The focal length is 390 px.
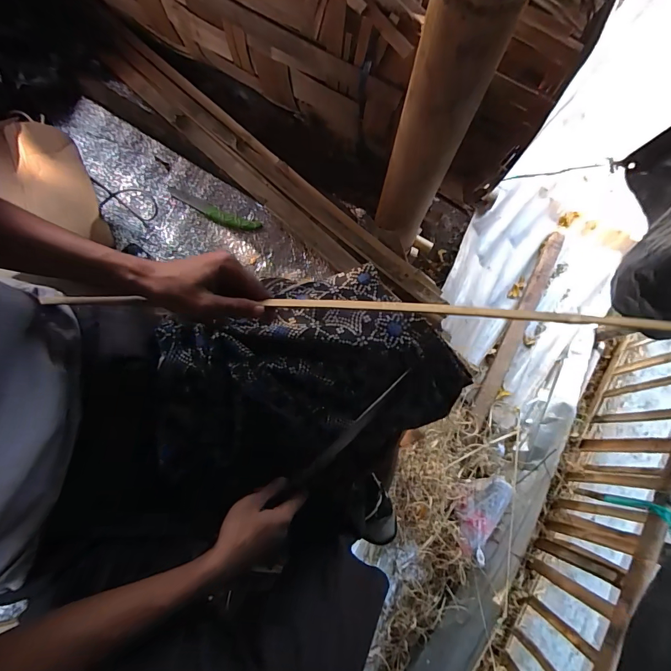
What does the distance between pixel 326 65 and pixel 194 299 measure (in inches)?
15.60

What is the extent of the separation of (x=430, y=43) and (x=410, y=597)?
1191 mm

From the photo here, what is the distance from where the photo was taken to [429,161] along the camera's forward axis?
0.478 metres

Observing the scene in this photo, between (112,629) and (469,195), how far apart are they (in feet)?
2.320

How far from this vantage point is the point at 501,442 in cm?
117.5

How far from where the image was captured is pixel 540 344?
4.308 ft

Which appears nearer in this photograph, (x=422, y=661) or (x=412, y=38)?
(x=412, y=38)

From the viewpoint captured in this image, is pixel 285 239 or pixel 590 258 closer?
pixel 285 239

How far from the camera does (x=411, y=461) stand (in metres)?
1.039

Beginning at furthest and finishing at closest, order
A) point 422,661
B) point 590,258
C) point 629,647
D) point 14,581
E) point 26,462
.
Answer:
point 590,258 → point 422,661 → point 629,647 → point 14,581 → point 26,462

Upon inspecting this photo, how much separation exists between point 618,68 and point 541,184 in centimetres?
61.7

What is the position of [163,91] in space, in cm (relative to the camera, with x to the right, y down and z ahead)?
(-32.1, -45.6, 72.2)

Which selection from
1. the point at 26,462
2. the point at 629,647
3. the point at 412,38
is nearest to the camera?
the point at 26,462

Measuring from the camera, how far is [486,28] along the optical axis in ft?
1.075

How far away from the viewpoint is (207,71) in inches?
29.16

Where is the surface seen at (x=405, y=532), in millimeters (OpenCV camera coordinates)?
(191, 541, 1059)

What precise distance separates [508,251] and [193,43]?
1.115 meters

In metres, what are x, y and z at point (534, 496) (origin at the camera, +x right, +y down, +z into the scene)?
(0.553, 0.447, 1.074)

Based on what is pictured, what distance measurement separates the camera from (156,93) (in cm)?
71.4

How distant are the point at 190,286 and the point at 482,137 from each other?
1.422 feet

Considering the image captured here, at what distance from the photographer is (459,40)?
34.2 cm

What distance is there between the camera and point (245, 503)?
0.437 meters

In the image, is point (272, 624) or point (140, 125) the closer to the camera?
point (272, 624)
